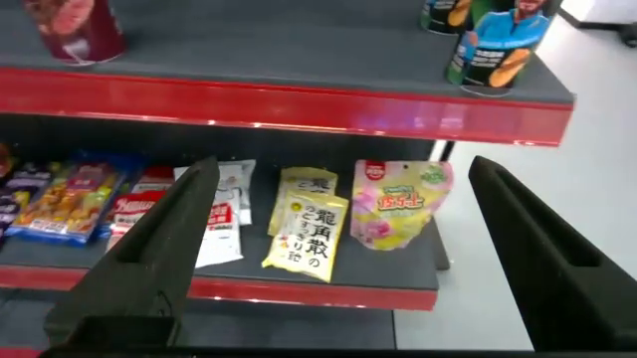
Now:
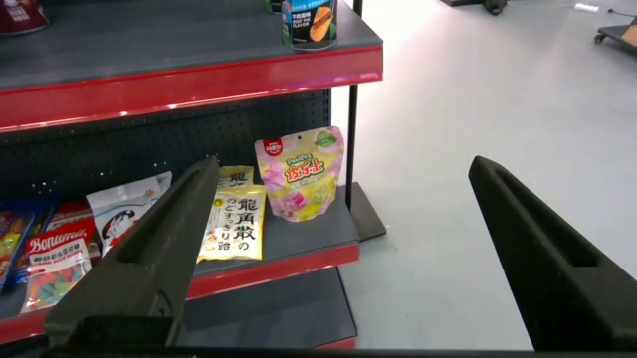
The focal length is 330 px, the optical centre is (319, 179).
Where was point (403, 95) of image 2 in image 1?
hidden
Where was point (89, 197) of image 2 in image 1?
[176, 170]
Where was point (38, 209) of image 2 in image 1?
[129, 167]
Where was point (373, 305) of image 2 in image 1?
[419, 343]
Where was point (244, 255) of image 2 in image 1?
[313, 272]
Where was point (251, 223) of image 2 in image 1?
[326, 239]
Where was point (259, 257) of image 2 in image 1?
[327, 279]
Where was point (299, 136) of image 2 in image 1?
[405, 166]
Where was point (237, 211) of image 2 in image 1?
[314, 221]
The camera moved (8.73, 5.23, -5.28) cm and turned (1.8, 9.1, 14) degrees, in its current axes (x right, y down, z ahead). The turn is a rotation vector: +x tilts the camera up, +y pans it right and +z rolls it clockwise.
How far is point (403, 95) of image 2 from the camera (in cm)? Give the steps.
In image 1: hidden, so can't triangulate
Depth by eye: about 209.6 cm
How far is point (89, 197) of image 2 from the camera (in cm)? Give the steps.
In image 1: (176, 170)
Lens distortion: small
Corrected for the turn = (176, 170) rotated by (-1.8, -9.1, -14) degrees = (112, 225)
Shift in y = 225 - 197 = 28 px
Pixels from centre = 225 - 179 = 46 px
Depth = (focal length * move down - pixels from centre * move ahead) / shift = (330 * 5.23 - 46 * (-5.28)) / 28 = (1725.9 - (-242.88)) / 28 = 1968.78 / 28 = 70.3 cm
